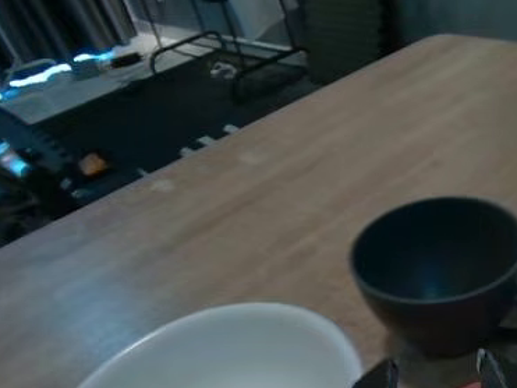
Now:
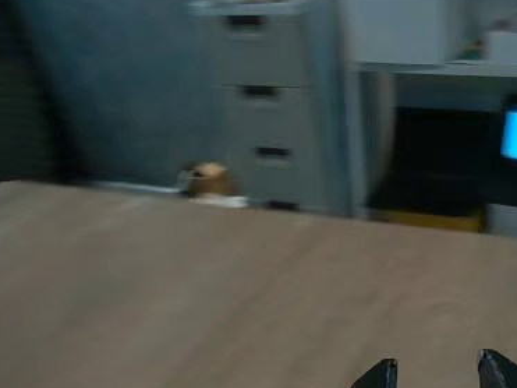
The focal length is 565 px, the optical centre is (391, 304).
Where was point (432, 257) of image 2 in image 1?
out of view
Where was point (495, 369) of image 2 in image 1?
on the gripper
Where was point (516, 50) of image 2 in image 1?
out of view
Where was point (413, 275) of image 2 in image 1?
out of view
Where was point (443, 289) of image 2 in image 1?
out of view
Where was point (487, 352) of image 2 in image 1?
on the gripper
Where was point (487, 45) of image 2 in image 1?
out of view
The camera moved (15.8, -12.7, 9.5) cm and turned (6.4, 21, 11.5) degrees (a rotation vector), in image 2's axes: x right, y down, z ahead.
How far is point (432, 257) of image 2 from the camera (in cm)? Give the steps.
Match in image 1: out of view, so can't triangulate
Depth by eye ≈ 50.0 cm
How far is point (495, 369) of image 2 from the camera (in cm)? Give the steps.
Match in image 1: it moves with the camera, so can't triangulate
Depth by eye ≈ 9.6 cm
